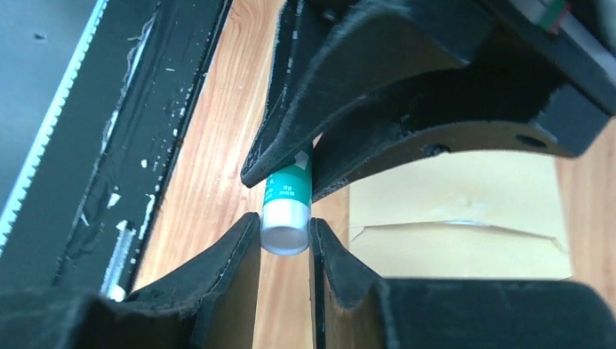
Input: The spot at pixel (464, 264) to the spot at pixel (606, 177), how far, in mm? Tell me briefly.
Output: From the spot at pixel (464, 264) to the spot at pixel (606, 177) it is 191 mm.
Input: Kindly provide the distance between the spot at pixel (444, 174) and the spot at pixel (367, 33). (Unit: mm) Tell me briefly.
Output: distance from the spot at pixel (444, 174) to the spot at pixel (367, 33) is roughly 336 mm
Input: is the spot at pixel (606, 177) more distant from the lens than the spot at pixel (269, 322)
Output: yes
